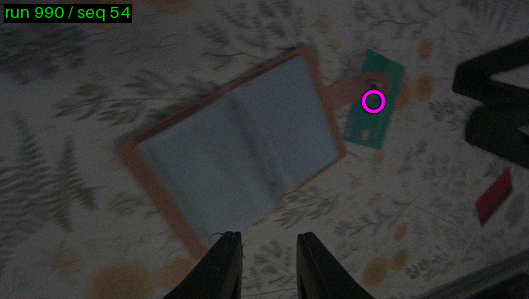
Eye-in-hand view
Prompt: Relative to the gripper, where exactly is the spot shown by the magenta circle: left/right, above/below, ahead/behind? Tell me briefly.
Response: About 9.8 centimeters to the right, 0.4 centimeters up and 18.1 centimeters forward.

